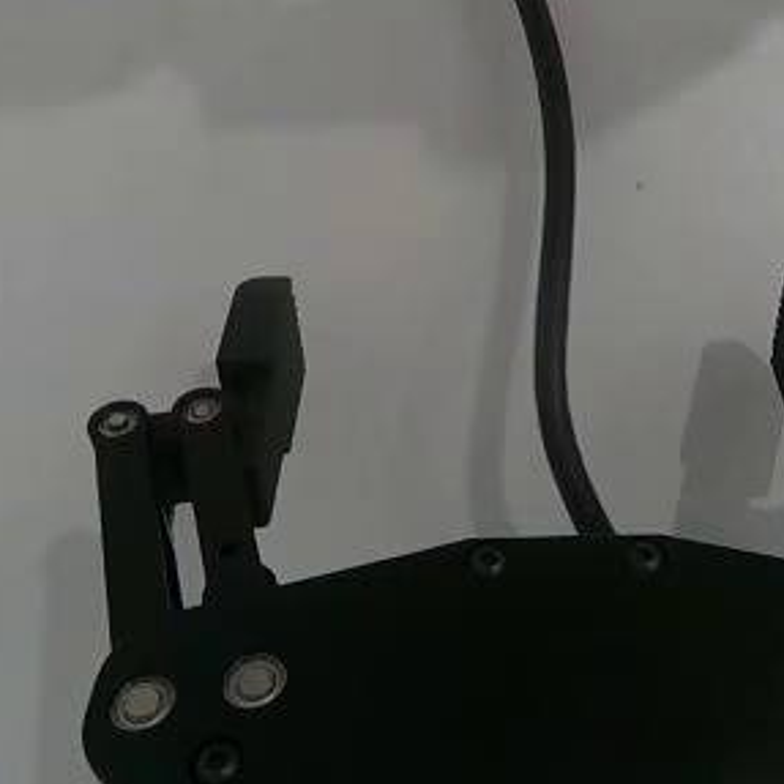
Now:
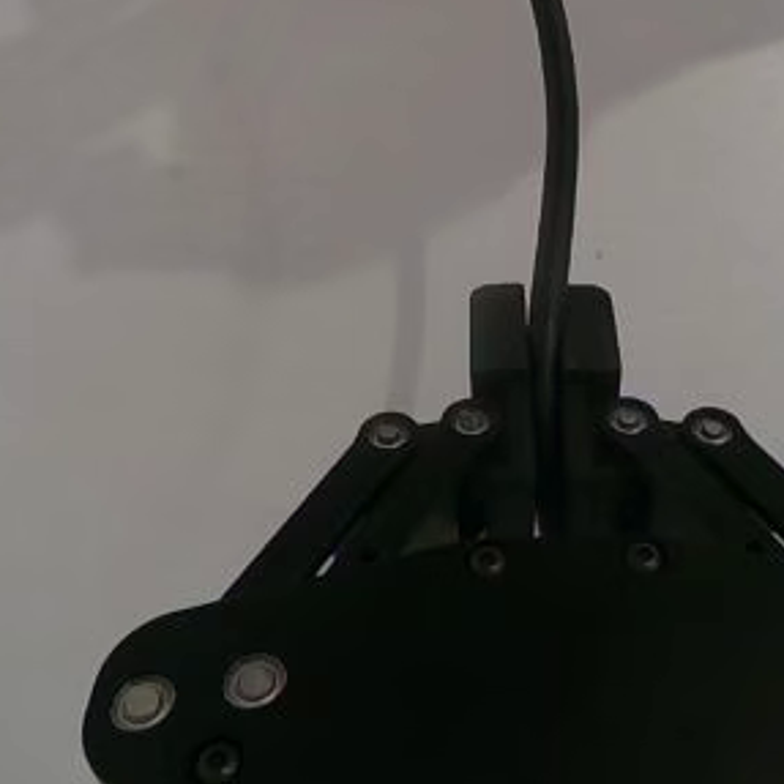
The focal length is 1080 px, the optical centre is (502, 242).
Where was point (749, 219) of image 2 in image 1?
out of view
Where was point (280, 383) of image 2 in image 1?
hidden
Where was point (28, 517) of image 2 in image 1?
out of view
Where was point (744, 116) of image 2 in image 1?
out of view
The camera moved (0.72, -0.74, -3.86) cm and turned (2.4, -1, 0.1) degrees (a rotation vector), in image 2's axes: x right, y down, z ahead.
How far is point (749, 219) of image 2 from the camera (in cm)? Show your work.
In image 1: out of view, so can't triangulate
Depth ≈ 24.8 cm
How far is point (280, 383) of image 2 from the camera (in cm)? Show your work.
In image 1: hidden, so can't triangulate
Depth ≈ 24.9 cm
